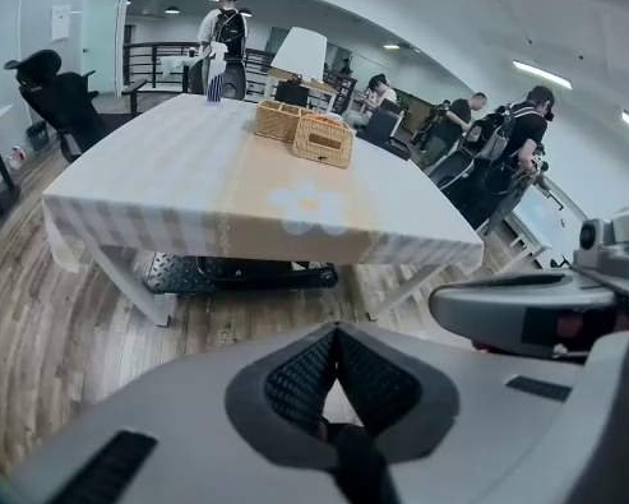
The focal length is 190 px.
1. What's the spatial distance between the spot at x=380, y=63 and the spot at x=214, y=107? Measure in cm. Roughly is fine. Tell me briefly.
Straight line: 542cm.
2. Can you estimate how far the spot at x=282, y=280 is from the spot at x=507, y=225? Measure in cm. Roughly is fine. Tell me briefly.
Estimated: 460cm.
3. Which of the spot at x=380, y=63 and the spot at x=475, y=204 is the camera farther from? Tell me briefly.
Probably the spot at x=380, y=63.
